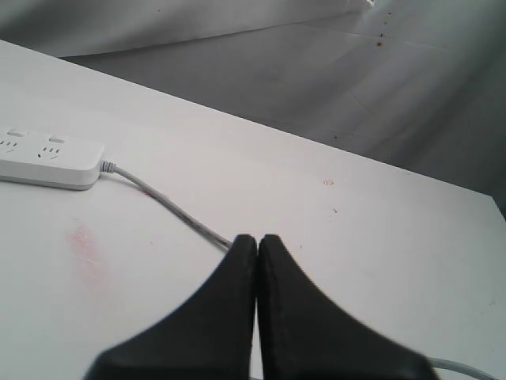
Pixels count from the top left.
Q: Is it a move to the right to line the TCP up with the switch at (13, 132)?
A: No.
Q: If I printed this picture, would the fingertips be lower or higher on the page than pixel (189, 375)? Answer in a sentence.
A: In the picture, the fingertips appear higher than pixel (189, 375).
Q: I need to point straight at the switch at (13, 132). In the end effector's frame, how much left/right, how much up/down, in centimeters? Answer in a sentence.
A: The in-plane displacement from the gripper axis to the switch at (13, 132) amounts to 26 cm to the left and 4 cm down.
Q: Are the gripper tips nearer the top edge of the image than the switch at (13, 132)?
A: No.
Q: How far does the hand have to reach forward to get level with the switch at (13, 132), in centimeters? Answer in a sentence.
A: Measured along the approach axis, the fingertips are short of the switch at (13, 132) by 33 cm.
